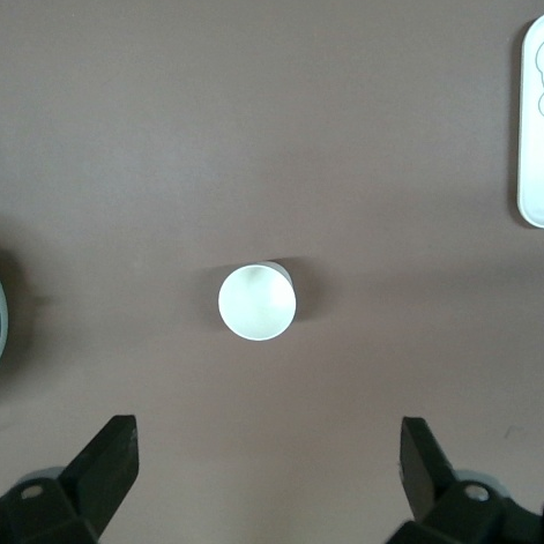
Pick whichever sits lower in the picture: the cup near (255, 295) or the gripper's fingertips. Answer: The gripper's fingertips are lower in the picture.
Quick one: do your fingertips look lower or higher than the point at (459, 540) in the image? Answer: In the image, the fingertips appear higher than the point at (459, 540).
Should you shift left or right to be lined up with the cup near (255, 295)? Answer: Looks like left.
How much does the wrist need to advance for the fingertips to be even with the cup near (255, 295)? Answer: About 32.5 centimetres, forward only.
